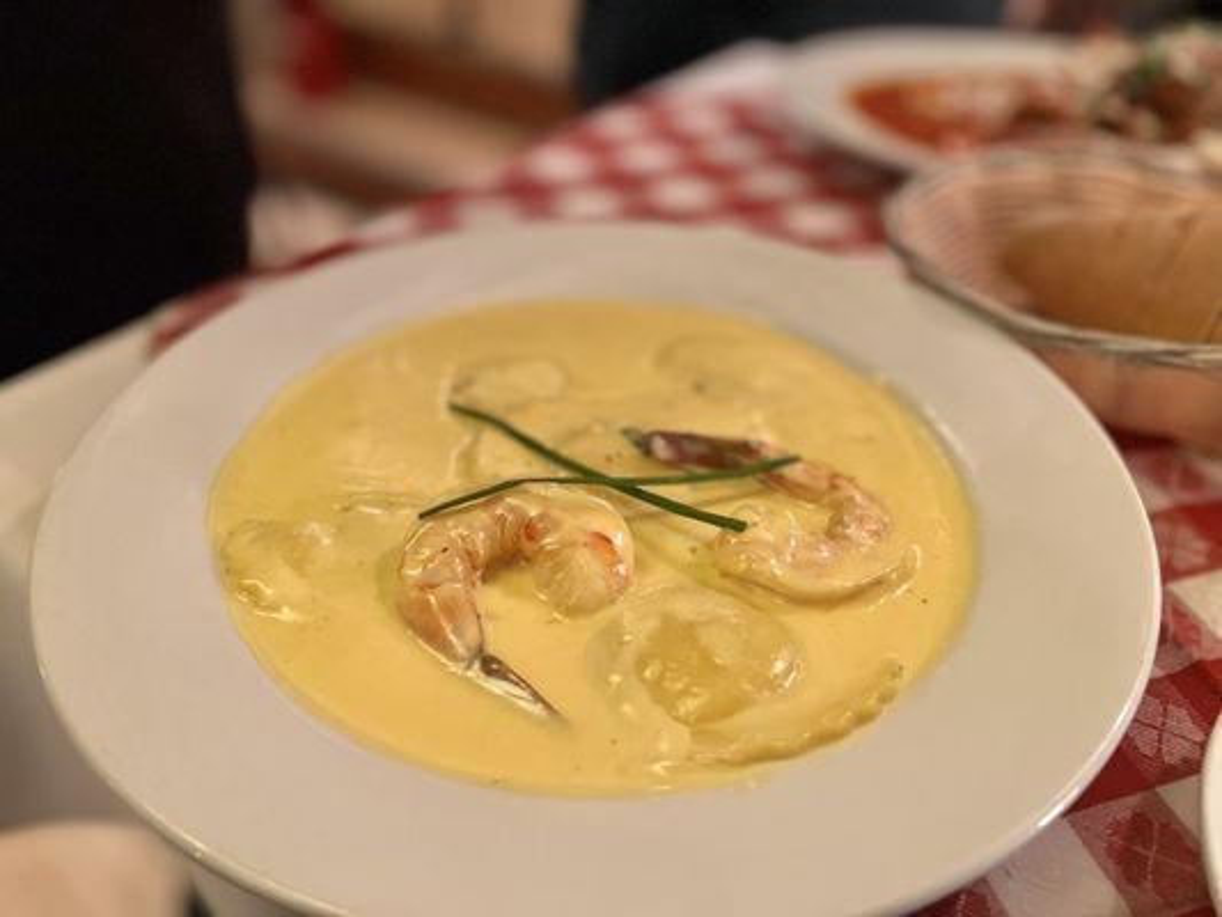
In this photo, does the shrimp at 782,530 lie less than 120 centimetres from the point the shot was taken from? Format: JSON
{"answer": true}
